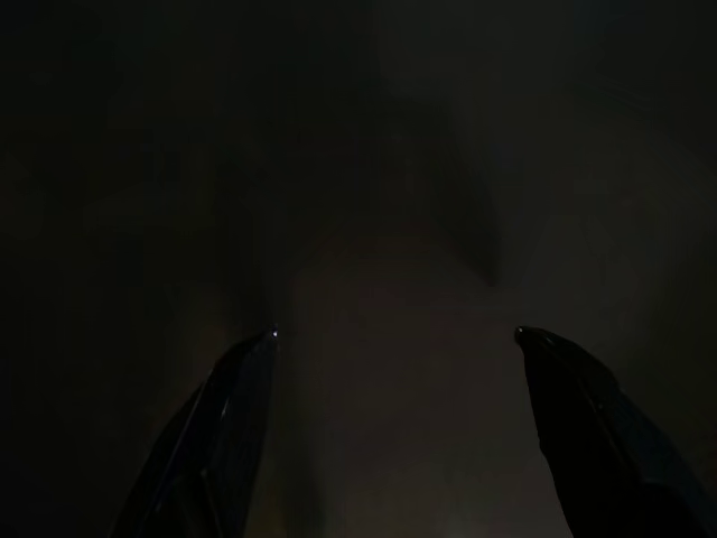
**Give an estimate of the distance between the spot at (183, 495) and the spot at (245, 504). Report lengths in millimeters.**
About 22 millimeters.

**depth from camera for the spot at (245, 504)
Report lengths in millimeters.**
About 85 millimeters.

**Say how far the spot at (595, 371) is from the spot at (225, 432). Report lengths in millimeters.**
About 68 millimeters.

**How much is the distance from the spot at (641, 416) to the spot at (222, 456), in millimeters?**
About 70 millimeters.

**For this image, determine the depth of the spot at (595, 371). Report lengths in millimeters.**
About 85 millimeters.

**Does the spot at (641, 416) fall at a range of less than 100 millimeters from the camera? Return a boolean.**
True

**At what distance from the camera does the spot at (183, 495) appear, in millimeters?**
About 67 millimeters.

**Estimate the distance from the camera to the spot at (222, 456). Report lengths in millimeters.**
About 74 millimeters.

